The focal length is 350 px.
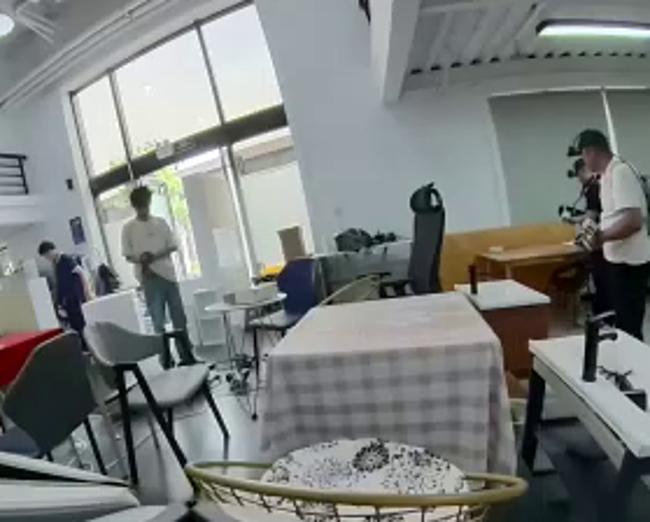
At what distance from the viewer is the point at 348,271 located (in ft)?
13.765

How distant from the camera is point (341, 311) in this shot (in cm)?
149.2

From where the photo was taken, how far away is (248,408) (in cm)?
206.8

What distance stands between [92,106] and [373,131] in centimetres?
448.1

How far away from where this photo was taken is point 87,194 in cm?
486.2

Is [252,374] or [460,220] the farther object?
[460,220]

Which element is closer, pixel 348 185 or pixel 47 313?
pixel 47 313

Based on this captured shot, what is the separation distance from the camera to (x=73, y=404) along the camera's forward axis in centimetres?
105.3

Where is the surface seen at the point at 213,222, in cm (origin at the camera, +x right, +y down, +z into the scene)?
(-117.7, -44.3, 373.0)

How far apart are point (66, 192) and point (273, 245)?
3.545 meters

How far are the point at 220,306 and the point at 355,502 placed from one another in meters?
1.794

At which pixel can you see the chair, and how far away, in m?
[359, 499], 0.299 m

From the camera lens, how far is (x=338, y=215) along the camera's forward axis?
463.1cm

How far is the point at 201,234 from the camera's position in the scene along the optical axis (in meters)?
3.662

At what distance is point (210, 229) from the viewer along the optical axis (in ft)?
12.018

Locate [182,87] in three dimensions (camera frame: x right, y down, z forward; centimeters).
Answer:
(-192.9, -268.7, 487.5)

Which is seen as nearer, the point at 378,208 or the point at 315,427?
the point at 315,427

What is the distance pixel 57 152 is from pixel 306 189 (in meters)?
4.162
